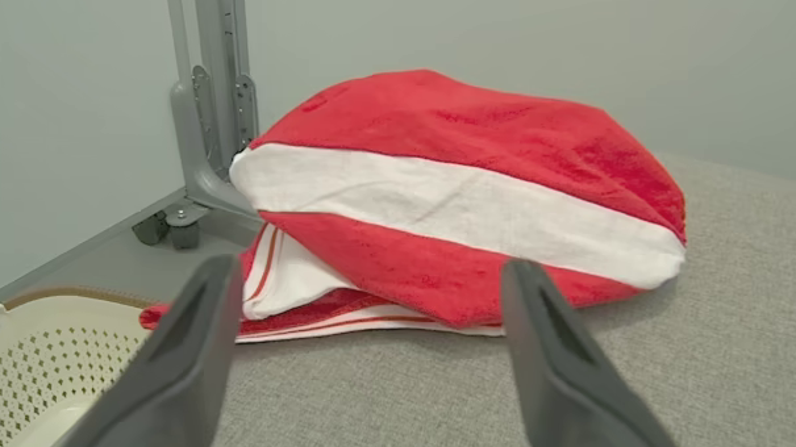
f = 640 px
Compute the real length of the shirt. around 21.4 cm
Give me the range from the camera to the shirt. Close to 30.5 cm.
